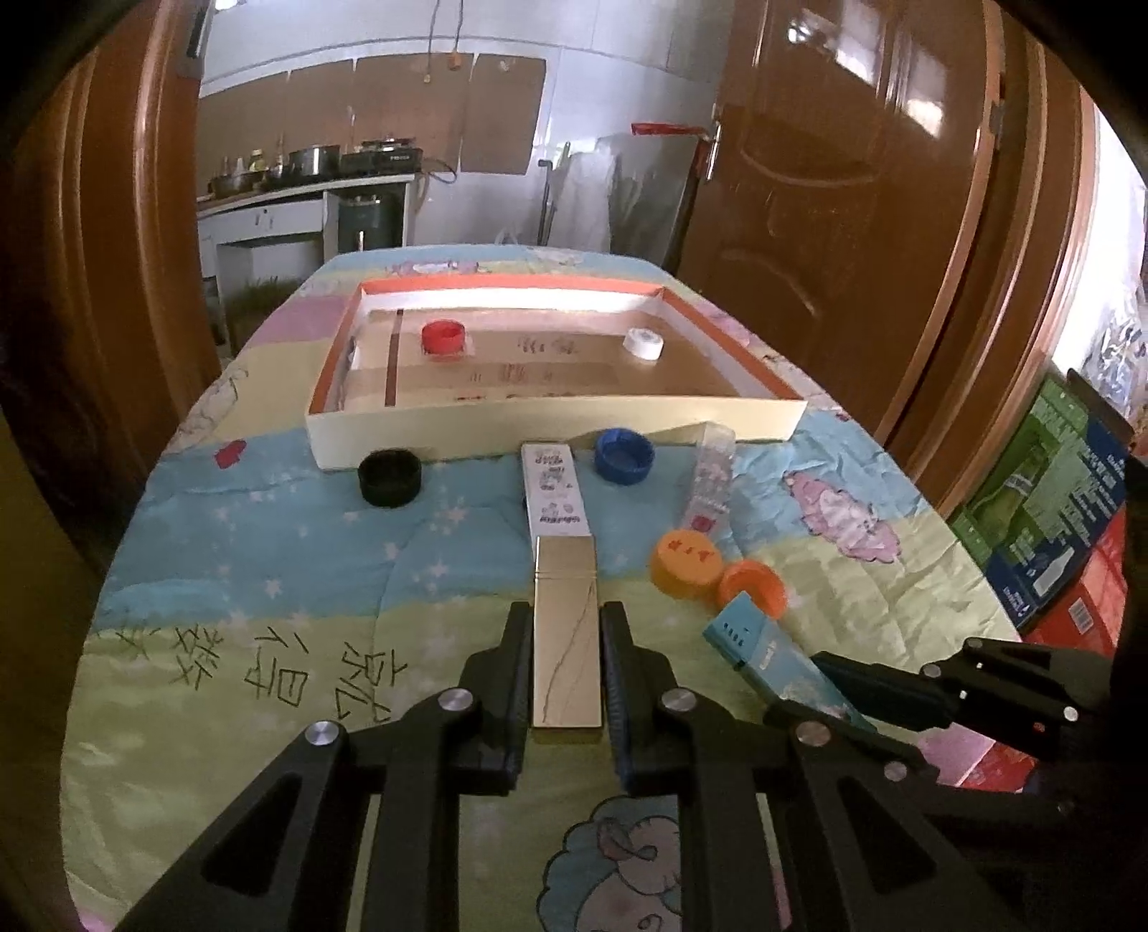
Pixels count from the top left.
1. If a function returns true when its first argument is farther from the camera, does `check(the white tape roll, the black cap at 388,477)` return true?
yes
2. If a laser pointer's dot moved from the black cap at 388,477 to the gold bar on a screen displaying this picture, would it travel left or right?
right
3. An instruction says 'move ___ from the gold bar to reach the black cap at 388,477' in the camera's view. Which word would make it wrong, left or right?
right
